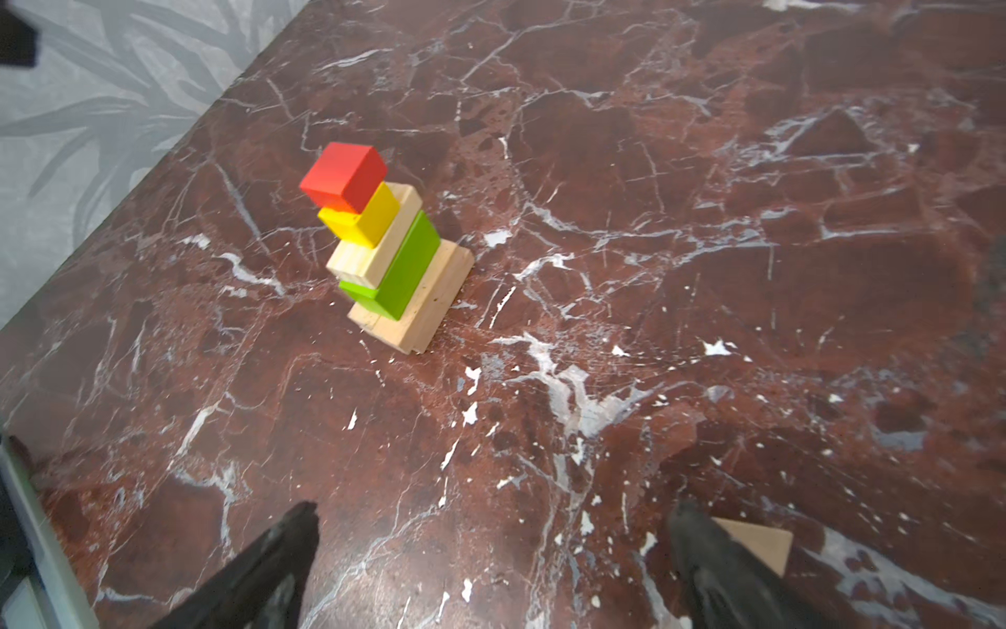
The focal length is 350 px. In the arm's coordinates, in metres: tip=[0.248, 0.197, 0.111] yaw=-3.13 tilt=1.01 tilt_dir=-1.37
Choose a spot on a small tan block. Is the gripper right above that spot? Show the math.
Small tan block: pixel (410, 333)
Where the gripper would land: (546, 524)
Error right in the image ~ -0.073 m
Error up in the image ~ 0.100 m
Image right, in the arm's axes = (cos(yaw), sin(yaw)) = (cos(-3.13), sin(-3.13)) = (-1.000, -0.012)
Image up, in the arm's axes = (-sin(yaw), cos(yaw)) = (0.012, -1.000)
Move = error right * image right + error up * image up = -0.073 * (-1.000, -0.012) + 0.100 * (0.012, -1.000) = (0.074, -0.099) m
Goal = tip + move = (0.248, 0.197) + (0.074, -0.099) = (0.322, 0.098) m
Length of the move = sqrt(0.074**2 + (-0.099)**2) = 0.124 m
Lined up (within 0.02 m)? 0.124 >= 0.02, so no
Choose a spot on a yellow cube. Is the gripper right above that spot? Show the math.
Yellow cube: pixel (361, 228)
Where the gripper would land: (546, 524)
Error right in the image ~ -0.070 m
Error up in the image ~ 0.126 m
Image right, in the arm's axes = (cos(yaw), sin(yaw)) = (cos(-3.13), sin(-3.13)) = (-1.000, -0.012)
Image up, in the arm's axes = (-sin(yaw), cos(yaw)) = (0.012, -1.000)
Move = error right * image right + error up * image up = -0.070 * (-1.000, -0.012) + 0.126 * (0.012, -1.000) = (0.072, -0.125) m
Goal = tip + move = (0.248, 0.197) + (0.072, -0.125) = (0.320, 0.072) m
Length of the move = sqrt(0.072**2 + (-0.125)**2) = 0.144 m
Lined up (within 0.02 m)? 0.144 >= 0.02, so no
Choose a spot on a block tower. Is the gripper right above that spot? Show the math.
Block tower: pixel (400, 269)
Where the gripper would land: (546, 524)
Error right in the image ~ -0.068 m
Error up in the image ~ 0.126 m
Image right, in the arm's axes = (cos(yaw), sin(yaw)) = (cos(-3.13), sin(-3.13)) = (-1.000, -0.012)
Image up, in the arm's axes = (-sin(yaw), cos(yaw)) = (0.012, -1.000)
Move = error right * image right + error up * image up = -0.068 * (-1.000, -0.012) + 0.126 * (0.012, -1.000) = (0.070, -0.125) m
Goal = tip + move = (0.248, 0.197) + (0.070, -0.125) = (0.318, 0.072) m
Length of the move = sqrt(0.070**2 + (-0.125)**2) = 0.143 m
Lined up (within 0.02 m)? 0.143 >= 0.02, so no
